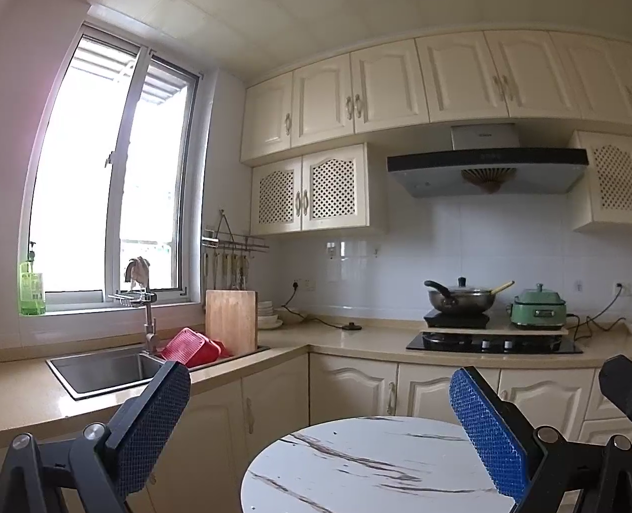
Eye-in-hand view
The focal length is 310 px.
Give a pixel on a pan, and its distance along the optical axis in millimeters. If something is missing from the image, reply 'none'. x=459, y=301, 1149 mm
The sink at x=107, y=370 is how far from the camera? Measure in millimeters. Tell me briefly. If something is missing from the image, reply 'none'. The depth is 843 mm.
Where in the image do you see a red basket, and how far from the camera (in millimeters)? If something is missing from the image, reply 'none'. x=192, y=348, 1023 mm
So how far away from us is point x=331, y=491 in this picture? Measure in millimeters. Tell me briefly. The depth is 420 mm.
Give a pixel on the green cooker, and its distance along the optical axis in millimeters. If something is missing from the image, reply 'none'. x=540, y=310, 933 mm
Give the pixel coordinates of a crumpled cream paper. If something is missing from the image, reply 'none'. none
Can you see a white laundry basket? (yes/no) no
